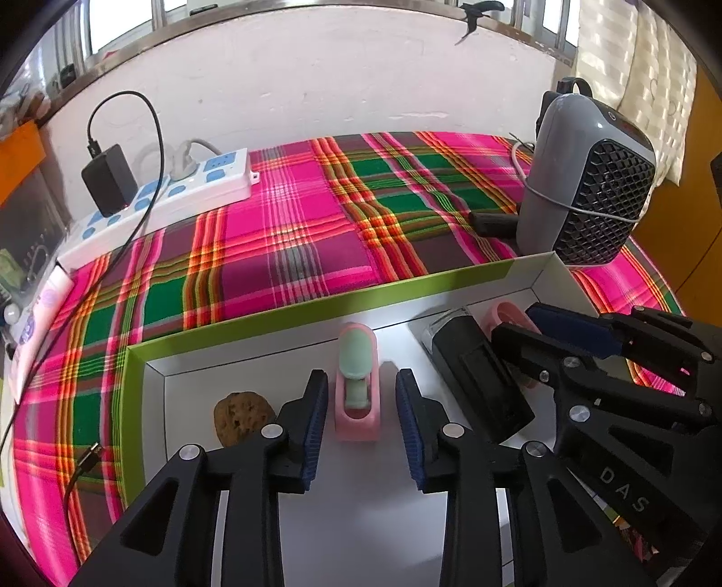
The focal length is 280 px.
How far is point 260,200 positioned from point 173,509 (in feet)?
0.769

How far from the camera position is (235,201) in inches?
8.67

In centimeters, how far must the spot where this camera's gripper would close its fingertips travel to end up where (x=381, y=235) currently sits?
10.4

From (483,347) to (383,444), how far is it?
0.062m

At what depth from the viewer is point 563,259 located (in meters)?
0.154

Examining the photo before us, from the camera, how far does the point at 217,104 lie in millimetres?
260

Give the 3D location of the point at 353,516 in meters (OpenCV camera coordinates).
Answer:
(-0.003, 0.089, 0.093)

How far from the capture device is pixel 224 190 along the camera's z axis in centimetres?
20.8

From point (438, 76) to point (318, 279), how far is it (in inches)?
15.48

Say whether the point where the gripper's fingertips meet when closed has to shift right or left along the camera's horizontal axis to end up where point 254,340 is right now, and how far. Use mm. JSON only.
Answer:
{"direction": "left", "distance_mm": 49}

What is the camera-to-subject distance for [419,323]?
0.146 m

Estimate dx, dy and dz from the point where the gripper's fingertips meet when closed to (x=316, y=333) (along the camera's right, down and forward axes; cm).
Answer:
(-2.1, -2.2, 0.0)

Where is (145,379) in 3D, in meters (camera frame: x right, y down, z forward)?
(-0.107, 0.036, 0.104)

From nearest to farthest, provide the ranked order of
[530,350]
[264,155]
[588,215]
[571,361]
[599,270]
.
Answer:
1. [571,361]
2. [530,350]
3. [588,215]
4. [599,270]
5. [264,155]

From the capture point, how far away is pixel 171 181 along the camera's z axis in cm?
21.1

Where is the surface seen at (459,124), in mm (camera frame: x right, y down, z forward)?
(169, -314, 383)

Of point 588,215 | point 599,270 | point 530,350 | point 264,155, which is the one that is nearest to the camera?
point 530,350

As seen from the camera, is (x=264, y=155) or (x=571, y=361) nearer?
(x=571, y=361)

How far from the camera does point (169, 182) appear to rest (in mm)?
210

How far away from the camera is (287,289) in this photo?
6.35 inches

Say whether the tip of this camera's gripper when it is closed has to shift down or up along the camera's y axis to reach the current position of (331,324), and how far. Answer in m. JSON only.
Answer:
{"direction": "up", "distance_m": 0.027}

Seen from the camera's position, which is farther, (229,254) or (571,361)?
(229,254)

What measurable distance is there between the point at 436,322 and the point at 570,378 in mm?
67

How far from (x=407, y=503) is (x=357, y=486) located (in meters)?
0.023

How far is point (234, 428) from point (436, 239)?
0.171 meters

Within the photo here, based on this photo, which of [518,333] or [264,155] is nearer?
[518,333]

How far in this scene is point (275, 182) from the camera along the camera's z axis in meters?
0.241
